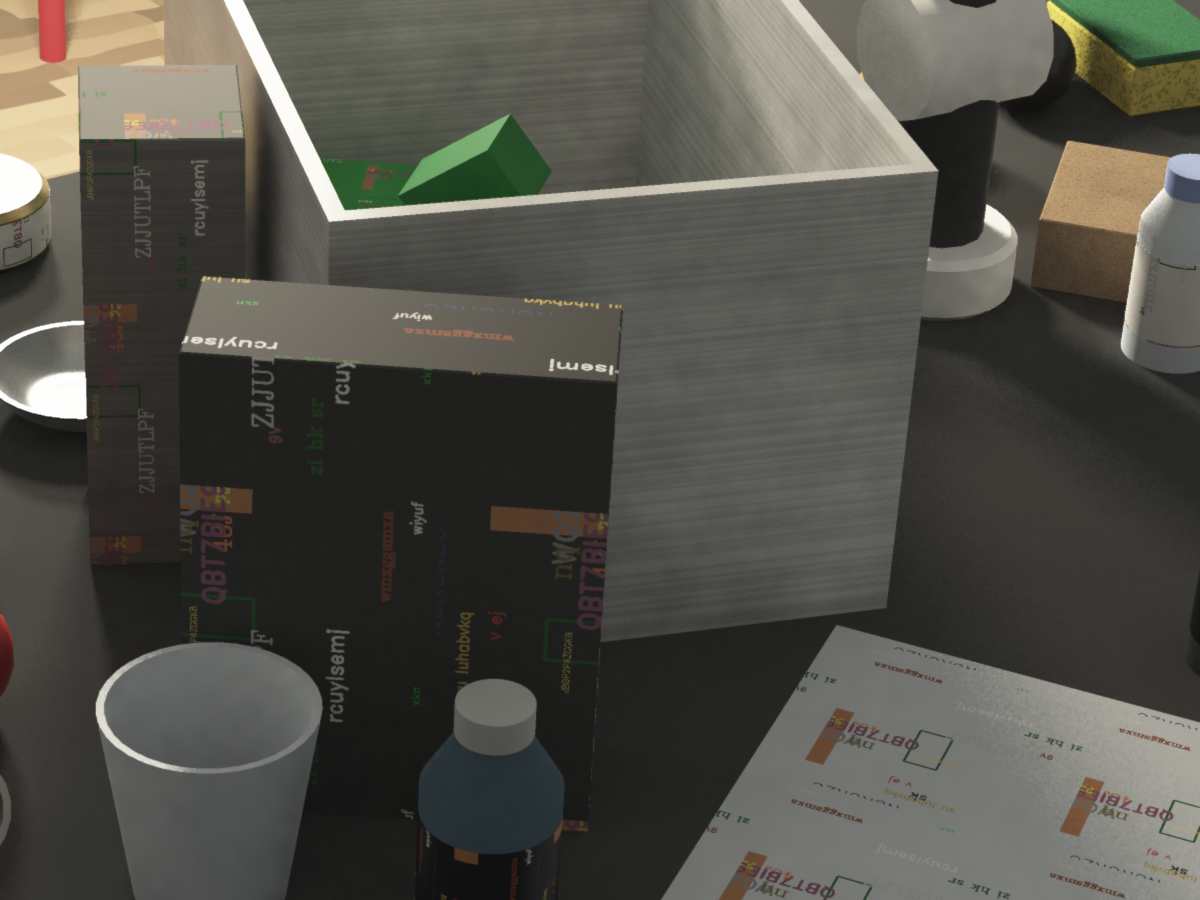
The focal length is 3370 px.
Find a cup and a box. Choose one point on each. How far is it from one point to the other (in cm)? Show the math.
Cup: pixel (214, 808), depth ≈ 125.7 cm
Box: pixel (149, 279), depth ≈ 144.6 cm
Gap in the image plane ≈ 21.3 cm
Depth gap = 144.6 − 125.7 = 18.9 cm
Total distance = √(gap in the image plane² + depth gap²) = √(21.3² + 18.9²) = 28.5 cm
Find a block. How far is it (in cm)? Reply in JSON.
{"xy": [479, 168], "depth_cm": 148.6}
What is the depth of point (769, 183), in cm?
139.1
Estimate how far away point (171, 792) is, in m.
1.253
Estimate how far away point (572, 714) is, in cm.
133.9
